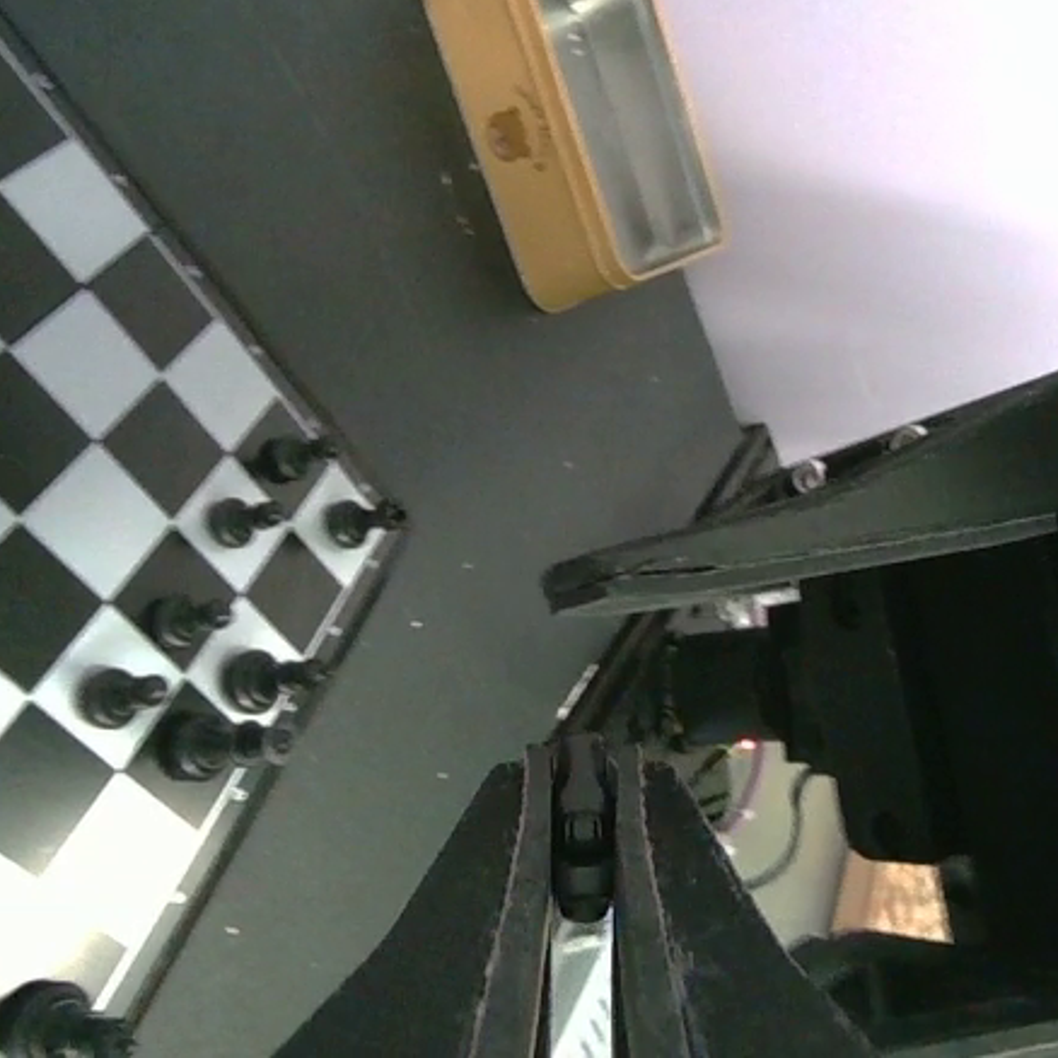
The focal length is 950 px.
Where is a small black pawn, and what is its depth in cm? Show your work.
Location: (235, 520)
Edges: (208, 522), (281, 522)
Apparent size = 281 - 208 = 73 px
Real size ~ 2.1 cm
Distance from the camera = focal length * real size / apparent size = 950 * 2.1 / 73 = 27.3 cm
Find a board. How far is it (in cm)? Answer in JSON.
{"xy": [32, 370], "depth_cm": 24.8}
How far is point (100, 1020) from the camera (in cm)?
22.1
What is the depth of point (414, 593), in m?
0.38
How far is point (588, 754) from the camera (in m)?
0.10
